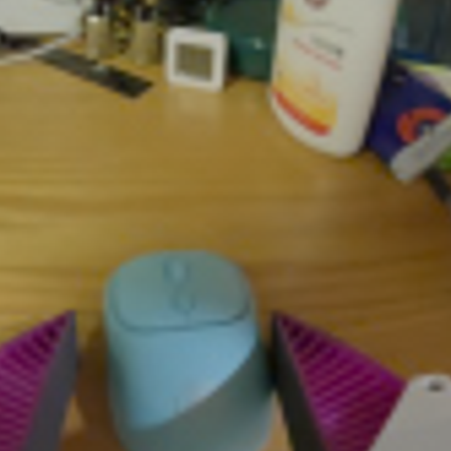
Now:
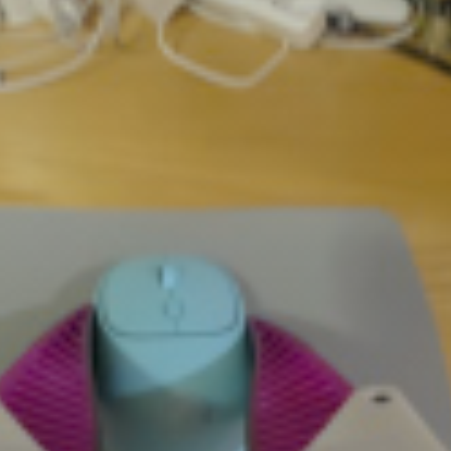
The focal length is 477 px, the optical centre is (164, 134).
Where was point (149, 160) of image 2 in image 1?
out of view
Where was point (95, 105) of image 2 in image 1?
out of view
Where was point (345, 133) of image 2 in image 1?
out of view
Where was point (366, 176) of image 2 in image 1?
out of view
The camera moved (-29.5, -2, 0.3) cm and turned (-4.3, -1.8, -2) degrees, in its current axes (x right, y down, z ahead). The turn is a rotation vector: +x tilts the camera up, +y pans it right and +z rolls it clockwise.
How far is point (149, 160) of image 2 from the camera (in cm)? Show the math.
Match in image 1: out of view, so can't triangulate
Estimated depth: about 29.1 cm
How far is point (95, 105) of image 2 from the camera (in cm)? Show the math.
Match in image 1: out of view, so can't triangulate
Estimated depth: about 33.1 cm
